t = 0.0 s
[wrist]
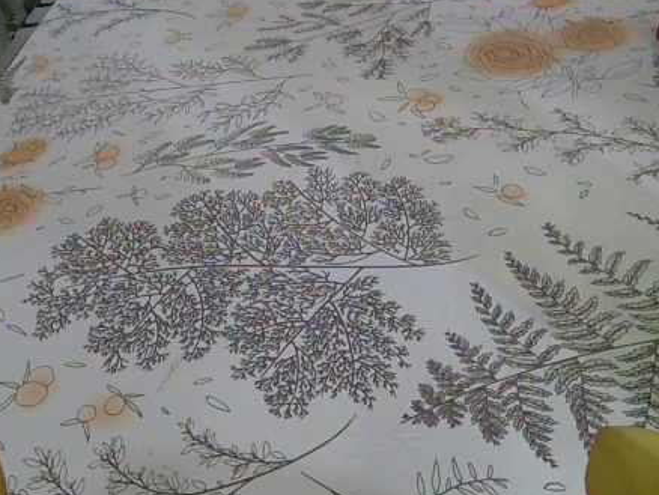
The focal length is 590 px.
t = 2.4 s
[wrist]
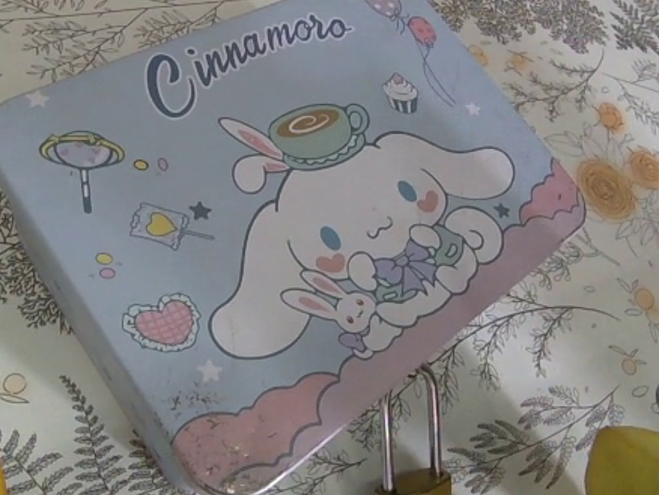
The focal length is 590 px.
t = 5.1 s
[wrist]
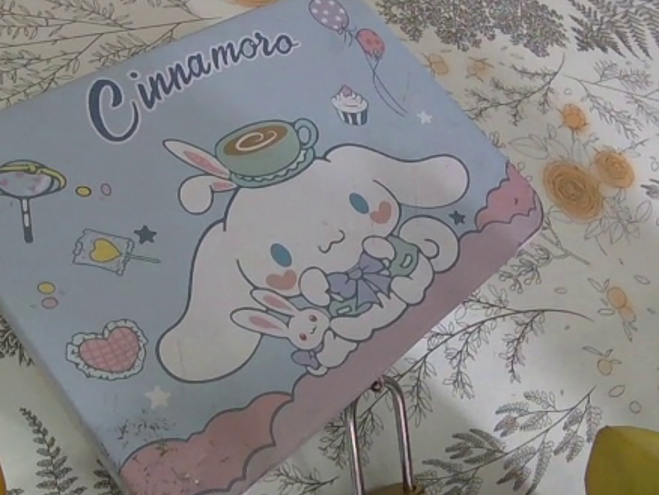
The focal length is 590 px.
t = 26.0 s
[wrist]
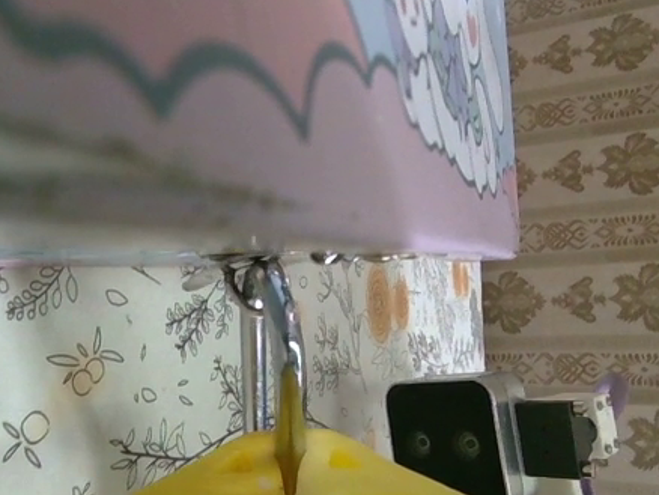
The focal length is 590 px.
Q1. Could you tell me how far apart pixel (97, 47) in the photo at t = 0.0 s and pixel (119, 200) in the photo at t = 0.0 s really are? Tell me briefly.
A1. It's about 141 millimetres.

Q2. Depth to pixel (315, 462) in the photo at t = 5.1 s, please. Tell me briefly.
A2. Roughly 229 millimetres.

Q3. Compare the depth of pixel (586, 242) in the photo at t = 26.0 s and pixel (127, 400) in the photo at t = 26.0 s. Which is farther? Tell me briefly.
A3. Pixel (586, 242) in the photo at t = 26.0 s lies farther out.

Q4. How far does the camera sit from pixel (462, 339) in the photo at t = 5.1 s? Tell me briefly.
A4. About 277 millimetres.

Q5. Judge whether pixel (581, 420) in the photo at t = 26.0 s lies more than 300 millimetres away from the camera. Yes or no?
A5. no

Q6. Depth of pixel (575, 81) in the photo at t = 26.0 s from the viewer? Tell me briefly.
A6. Roughly 680 millimetres.

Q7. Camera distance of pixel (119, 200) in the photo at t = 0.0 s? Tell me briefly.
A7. It's about 242 millimetres away.

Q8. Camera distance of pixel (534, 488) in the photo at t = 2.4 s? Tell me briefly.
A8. The depth is 257 millimetres.

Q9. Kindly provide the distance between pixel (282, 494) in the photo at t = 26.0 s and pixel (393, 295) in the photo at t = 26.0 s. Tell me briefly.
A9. My estimate is 245 millimetres.

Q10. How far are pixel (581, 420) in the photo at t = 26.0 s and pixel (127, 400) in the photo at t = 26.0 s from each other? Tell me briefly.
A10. Best guess: 138 millimetres.

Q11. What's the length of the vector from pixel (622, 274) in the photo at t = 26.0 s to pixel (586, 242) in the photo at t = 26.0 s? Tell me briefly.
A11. I get 47 millimetres.

